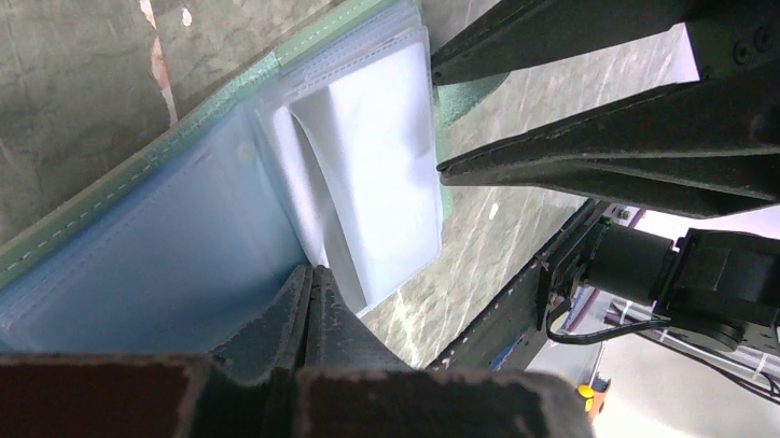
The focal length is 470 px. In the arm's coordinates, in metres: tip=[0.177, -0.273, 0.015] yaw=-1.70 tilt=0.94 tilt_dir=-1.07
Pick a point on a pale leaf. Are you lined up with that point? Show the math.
Pale leaf: at (379, 153)
Going straight down, the gripper lands at: (300, 268)
Offset right in the image ≈ 0.024 m
Offset up in the image ≈ 0.036 m
Image right, in the arm's axes = (cos(yaw), sin(yaw)) = (cos(-1.70), sin(-1.70)) = (-0.129, -0.992)
Image up, in the arm's axes = (-sin(yaw), cos(yaw)) = (0.992, -0.129)
Move = offset right * image right + offset up * image up = 0.024 * (-0.129, -0.992) + 0.036 * (0.992, -0.129) = (0.033, -0.028) m
Goal = tip + move = (0.177, -0.273) + (0.033, -0.028) = (0.210, -0.301) m
Distance to move = sqrt(0.033^2 + (-0.028)^2) = 0.043 m
Lined up (within 0.02 m)? 0.043 >= 0.02, so no
